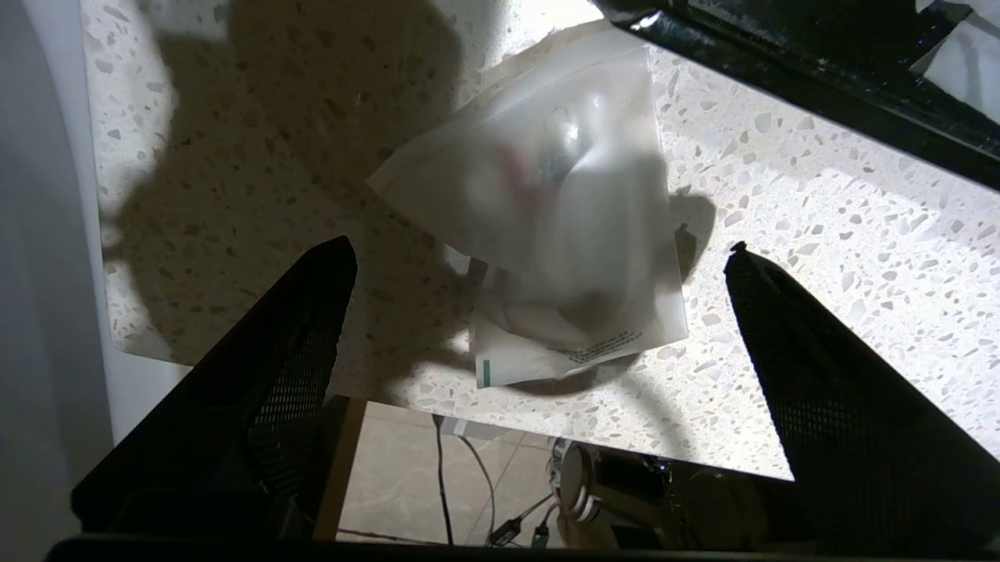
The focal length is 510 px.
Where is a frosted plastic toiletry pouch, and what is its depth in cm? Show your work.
Position in the image: (558, 233)
Endpoints: (492, 68), (589, 367)
Apparent span = √((589 - 492)² + (367 - 68)²) = 314 px
Physical span ≈ 8.3 cm
Distance from the camera = focal length × physical span / apparent span = 510 × 8.3 / 314 = 13.5 cm
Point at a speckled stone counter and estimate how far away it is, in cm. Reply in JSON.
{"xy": [821, 203], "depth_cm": 13.9}
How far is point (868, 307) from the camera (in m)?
0.16
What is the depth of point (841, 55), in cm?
11.2
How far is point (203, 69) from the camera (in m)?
0.11
